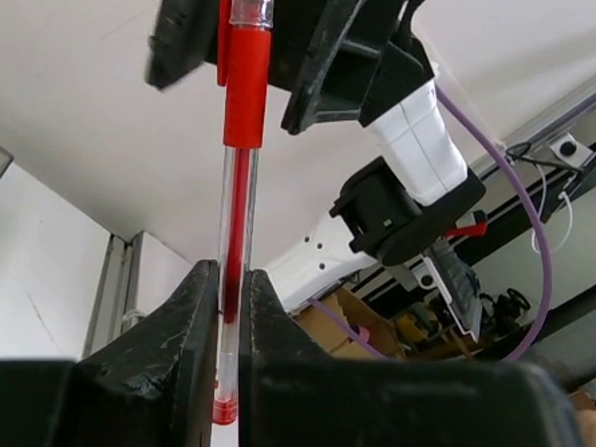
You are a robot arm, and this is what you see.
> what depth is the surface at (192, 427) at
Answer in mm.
76
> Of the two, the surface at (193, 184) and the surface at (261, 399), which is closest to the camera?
surface at (261, 399)
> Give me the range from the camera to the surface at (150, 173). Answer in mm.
819
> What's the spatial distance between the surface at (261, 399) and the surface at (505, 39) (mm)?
839
